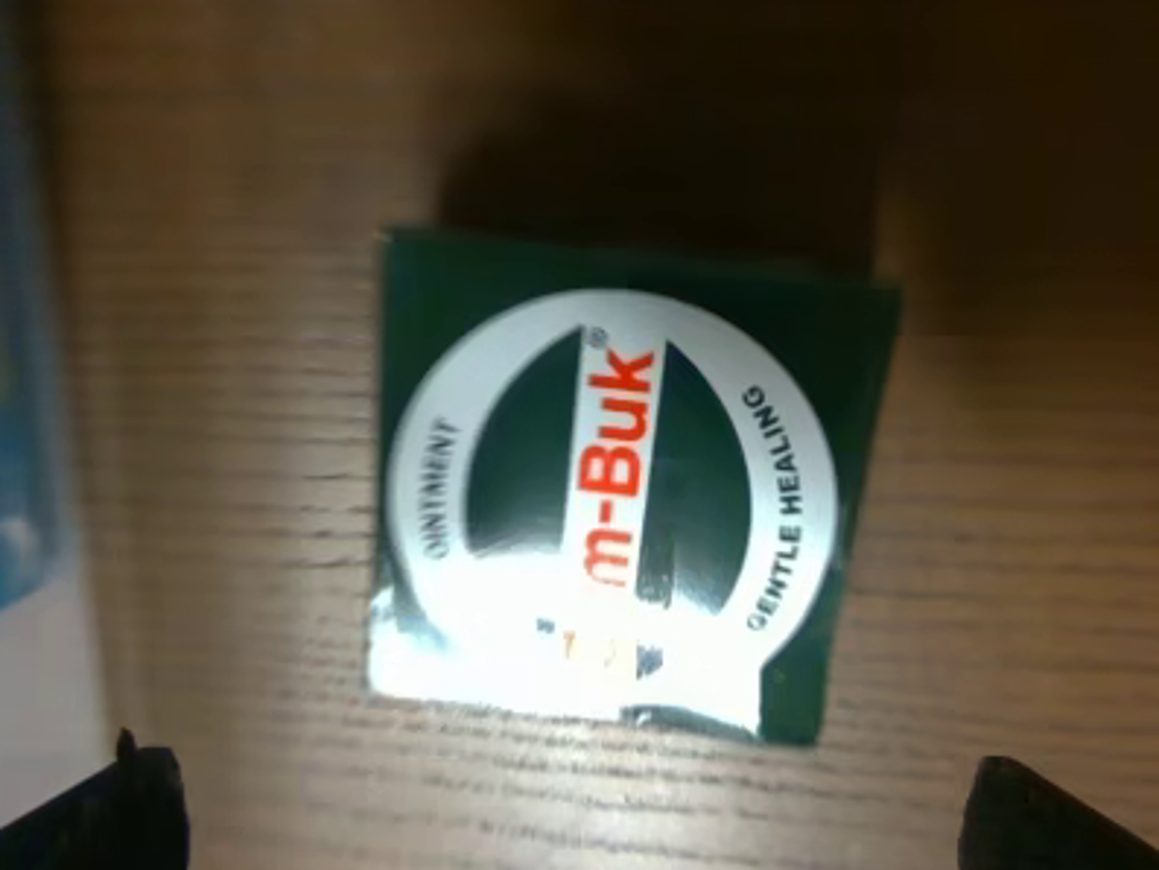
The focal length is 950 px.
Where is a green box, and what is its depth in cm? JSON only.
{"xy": [629, 395], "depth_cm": 11.4}
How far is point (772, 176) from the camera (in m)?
0.13
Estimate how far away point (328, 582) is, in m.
0.16
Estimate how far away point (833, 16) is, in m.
0.12
